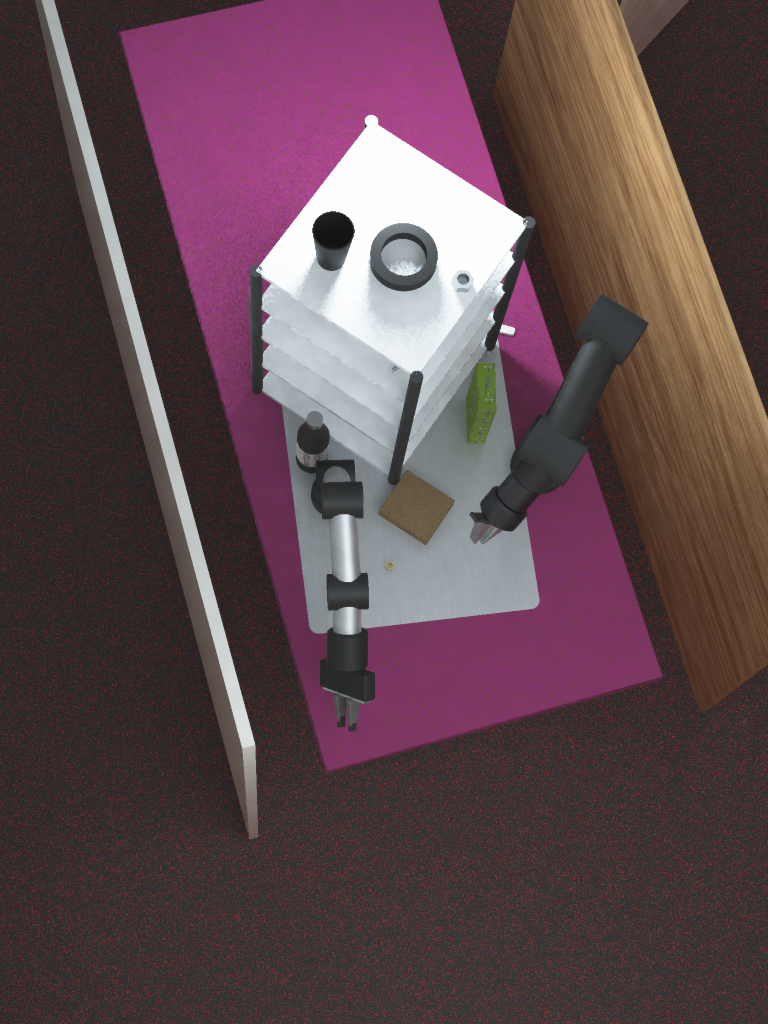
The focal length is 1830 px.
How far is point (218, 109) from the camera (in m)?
3.701
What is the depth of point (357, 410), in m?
3.381
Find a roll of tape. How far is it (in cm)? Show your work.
Pixel: (411, 235)
Edge pixels: (369, 257), (437, 257)
Size in the image = 437 - 369 = 68 px
True size ≈ 11.1 cm
Distance = focal length · true size / size in the image = 1830 · 11.1 / 68 = 298.7 cm
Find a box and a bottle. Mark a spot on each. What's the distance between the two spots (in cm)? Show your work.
Box: pixel (416, 507), depth ≈ 346.1 cm
Bottle: pixel (312, 442), depth ≈ 334.5 cm
Difference across the image ≈ 22.5 cm
Depth difference = 346.1 - 334.5 = 11.6 cm
Straight-line distance = √(difference across the image² + depth difference²) = √(22.5² + 11.6²) = 25.3 cm
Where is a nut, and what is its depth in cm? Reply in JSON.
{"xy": [462, 275], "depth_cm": 301.0}
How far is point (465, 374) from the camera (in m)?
3.562
